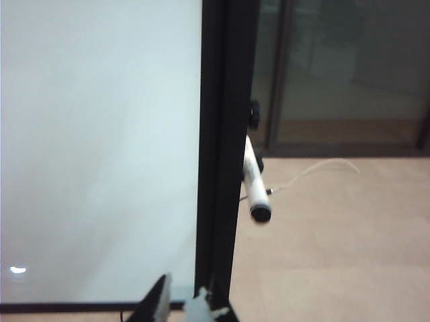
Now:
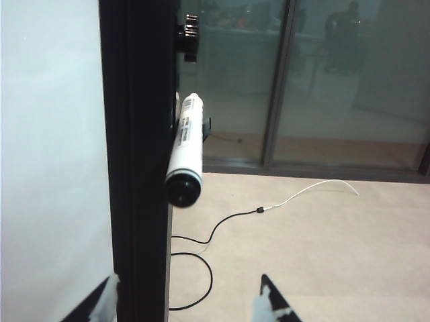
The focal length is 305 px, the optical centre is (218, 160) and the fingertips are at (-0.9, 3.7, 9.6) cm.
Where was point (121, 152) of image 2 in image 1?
[210, 185]
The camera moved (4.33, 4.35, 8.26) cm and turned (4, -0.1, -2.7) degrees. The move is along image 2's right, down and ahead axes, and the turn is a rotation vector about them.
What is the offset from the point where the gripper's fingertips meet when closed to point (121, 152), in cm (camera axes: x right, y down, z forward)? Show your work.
In image 1: (210, 185)
Lens distortion: small
With the camera's turn undone = (210, 185) rotated by (-4, 0.1, 2.7) degrees = (209, 206)
Parallax in x = 209 - 121 = 88 px
Pixels from centre = 209 - 218 = -9 px
Depth = (focal length * move right - pixels from centre * move ahead) / parallax = (305 * 4.33 - (-9) * 8.26) / 88 = (1320.65 - (-74.34)) / 88 = 1394.99 / 88 = 15.9 cm
Right of the camera = (x - centre x) * depth / focal length = (121 - 218) * 15.9 / 305 = -5.1 cm
Down from the camera = (y - centre y) * depth / focal length = (152 - 160) * 15.9 / 305 = -0.4 cm
From the fingertips = (right, down, depth) - fingertips = (-5.1, -0.4, 15.9) - (-0.9, 3.7, 9.6) = (-4.2, -4.1, 6.3) cm
Between the fingers? no
